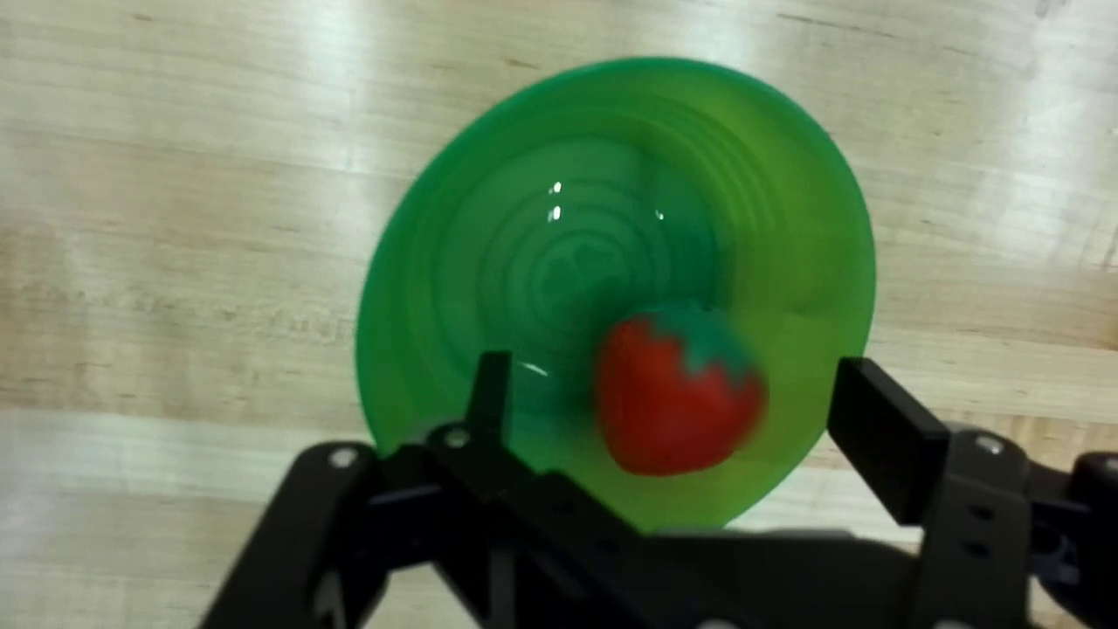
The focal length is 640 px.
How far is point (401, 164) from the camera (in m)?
0.177
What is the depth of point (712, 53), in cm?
17.7
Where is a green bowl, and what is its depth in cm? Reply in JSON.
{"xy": [646, 184], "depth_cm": 18.0}
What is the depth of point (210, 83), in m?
0.166
